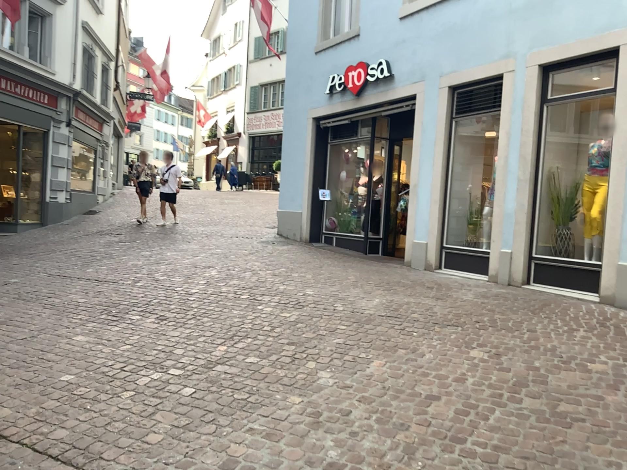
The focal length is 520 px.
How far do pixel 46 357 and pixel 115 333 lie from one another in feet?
2.10

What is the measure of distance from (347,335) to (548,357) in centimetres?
150

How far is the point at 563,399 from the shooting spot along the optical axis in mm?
3074

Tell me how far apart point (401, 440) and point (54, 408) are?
201 cm

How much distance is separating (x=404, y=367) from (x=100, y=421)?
76.4 inches

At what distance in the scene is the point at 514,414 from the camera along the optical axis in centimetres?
290

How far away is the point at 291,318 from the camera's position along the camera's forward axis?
4766 mm

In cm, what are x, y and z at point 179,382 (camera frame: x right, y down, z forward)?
(-85, 96, 343)

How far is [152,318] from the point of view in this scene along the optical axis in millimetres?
4863

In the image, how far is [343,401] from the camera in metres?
3.08

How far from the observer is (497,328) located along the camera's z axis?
4.42 metres

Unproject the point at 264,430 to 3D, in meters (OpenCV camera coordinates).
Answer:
(-0.23, 1.03, 2.75)

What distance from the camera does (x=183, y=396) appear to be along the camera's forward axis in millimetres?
3205

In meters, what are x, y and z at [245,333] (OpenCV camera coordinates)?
(-0.53, 0.82, 4.38)

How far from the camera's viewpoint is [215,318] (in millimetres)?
4809

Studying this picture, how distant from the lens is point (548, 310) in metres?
4.92
